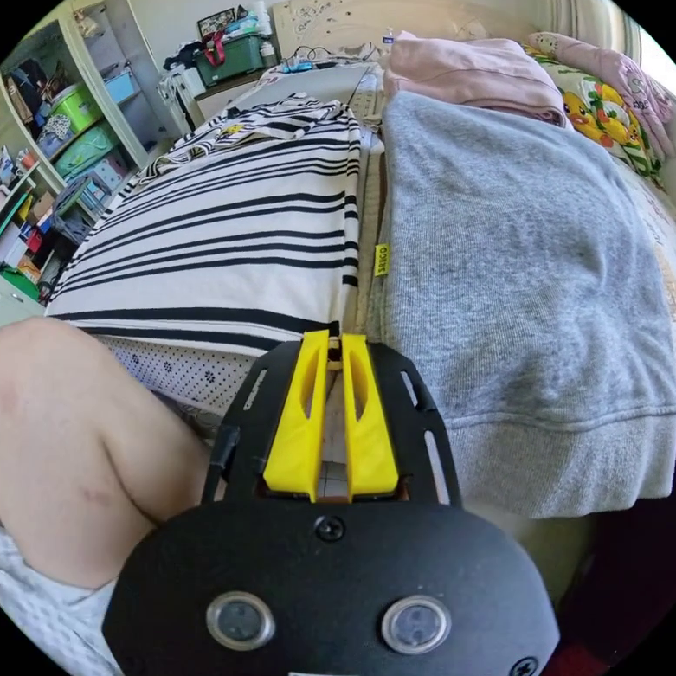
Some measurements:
Input: Which sits in front relative to the camera, the grey sweatshirt at (515, 265) or the striped short sleeve at (239, 224)?
Output: The grey sweatshirt
Input: Which sits in front relative to the camera, the surface at (394, 154) or the surface at (459, 332)?
Output: The surface at (459, 332)
Input: Which sits in front relative to the camera, the surface at (226, 344) or the surface at (428, 300)?
Output: The surface at (428, 300)
Input: what is distance between the surface at (428, 300) and the grey sweatshirt at (515, 265)
Output: 87 mm
Input: does the surface at (177, 381) sit further than 100 mm away from the lens
(yes/no)
Output: Yes
Input: How far does the camera sit from the surface at (354, 294)?
Output: 226 mm
Input: Measure the straight-line distance from the surface at (177, 381) to the striped short sleeve at (239, 224).
Output: 223 mm
Input: What's the camera depth reading for the surface at (357, 287)?
Output: 229 mm
